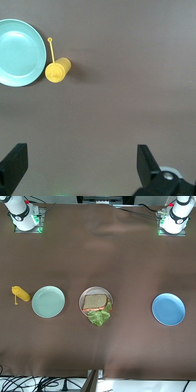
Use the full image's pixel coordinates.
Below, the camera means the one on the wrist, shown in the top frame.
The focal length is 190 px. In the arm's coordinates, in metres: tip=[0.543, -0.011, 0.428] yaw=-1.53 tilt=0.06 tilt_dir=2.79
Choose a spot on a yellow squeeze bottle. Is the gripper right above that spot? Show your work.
Yellow squeeze bottle: at (57, 70)
Where the gripper would land: (94, 75)
Error right in the image ≈ -0.081 m
Error up in the image ≈ 0.035 m
Image right, in the arm's axes = (cos(yaw), sin(yaw)) = (cos(-1.53), sin(-1.53)) = (0.041, -0.999)
Image up, in the arm's axes = (-sin(yaw), cos(yaw)) = (0.999, 0.041)
Move = error right × image right + error up × image up = -0.081 × (0.041, -0.999) + 0.035 × (0.999, 0.041) = (0.032, 0.082) m
New position = tip + move = (0.543, -0.011) + (0.032, 0.082) = (0.575, 0.071) m
Distance to move = √(0.032² + 0.082²) = 0.088 m
Lined up (within 0.02 m)? 0.088 ≥ 0.02, so no
